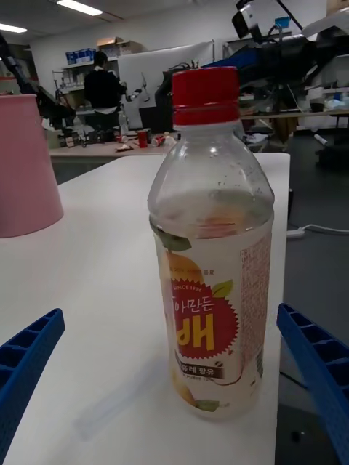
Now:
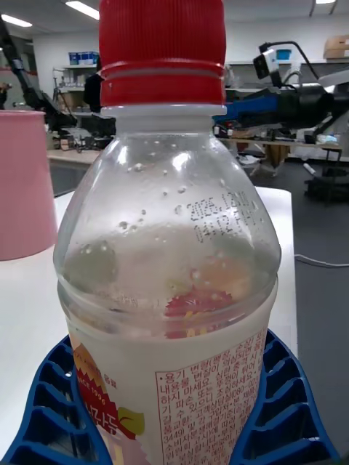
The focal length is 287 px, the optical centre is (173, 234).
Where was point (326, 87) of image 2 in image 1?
[308, 36]
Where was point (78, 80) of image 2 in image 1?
[78, 79]
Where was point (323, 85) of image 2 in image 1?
[305, 35]
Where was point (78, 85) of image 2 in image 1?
[78, 84]
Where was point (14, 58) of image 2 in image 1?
[8, 55]
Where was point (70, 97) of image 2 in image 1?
[71, 98]
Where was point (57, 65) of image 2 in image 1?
[56, 67]
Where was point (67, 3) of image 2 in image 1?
[58, 2]
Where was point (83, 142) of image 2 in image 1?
[88, 137]
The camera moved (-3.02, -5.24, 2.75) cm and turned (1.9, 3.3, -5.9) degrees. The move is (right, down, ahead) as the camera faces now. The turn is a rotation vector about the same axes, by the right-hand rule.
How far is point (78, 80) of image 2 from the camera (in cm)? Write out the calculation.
Match in image 1: (78, 79)
Lens distortion: small
With the camera's turn undone = (78, 79) rotated by (-1.9, -3.3, 5.9) degrees = (77, 79)
Shift in x = 77 - 78 = -1 px, too small to triangulate
Estimated depth ≈ 704.2 cm
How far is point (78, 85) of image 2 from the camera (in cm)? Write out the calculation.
Match in image 1: (78, 84)
Lens distortion: small
With the camera's turn undone = (78, 84) rotated by (-1.9, -3.3, 5.9) degrees = (77, 83)
Shift in y = 83 - 85 = -2 px, too small to triangulate
Estimated depth ≈ 709.7 cm
